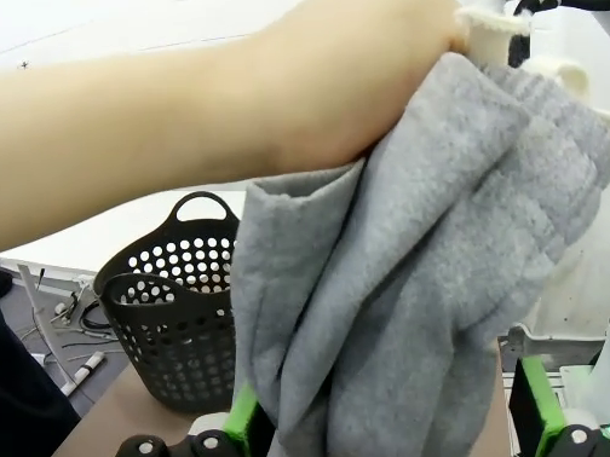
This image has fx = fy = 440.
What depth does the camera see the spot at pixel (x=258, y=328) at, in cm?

It's roughly 10.4 cm from the lens.

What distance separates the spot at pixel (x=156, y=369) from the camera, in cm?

Its depth is about 51.8 cm.

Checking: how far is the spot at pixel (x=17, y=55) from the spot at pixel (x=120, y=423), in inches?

It's about 92.7 in.

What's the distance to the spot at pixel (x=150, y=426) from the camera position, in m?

Somewhere near 0.539 m.

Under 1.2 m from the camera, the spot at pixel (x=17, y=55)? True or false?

False

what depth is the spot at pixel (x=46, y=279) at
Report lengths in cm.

The spot at pixel (x=46, y=279) sits about 272.7 cm away.

